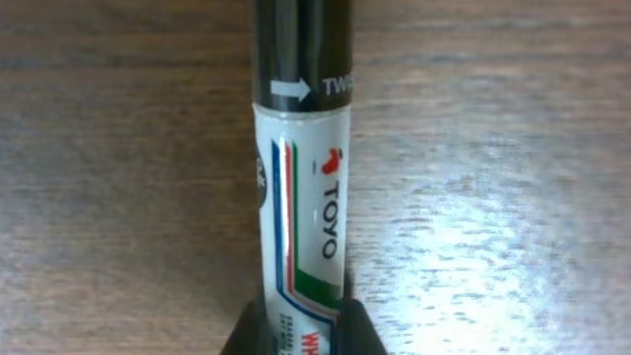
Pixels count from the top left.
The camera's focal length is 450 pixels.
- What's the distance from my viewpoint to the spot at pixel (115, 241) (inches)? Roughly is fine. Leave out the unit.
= 4
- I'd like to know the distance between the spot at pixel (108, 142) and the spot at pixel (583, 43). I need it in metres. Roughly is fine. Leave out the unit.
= 0.09
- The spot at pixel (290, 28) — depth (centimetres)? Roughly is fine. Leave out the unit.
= 6
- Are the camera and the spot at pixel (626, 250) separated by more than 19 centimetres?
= No
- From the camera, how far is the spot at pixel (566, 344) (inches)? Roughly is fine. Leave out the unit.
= 4
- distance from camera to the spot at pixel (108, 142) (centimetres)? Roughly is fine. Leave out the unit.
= 8
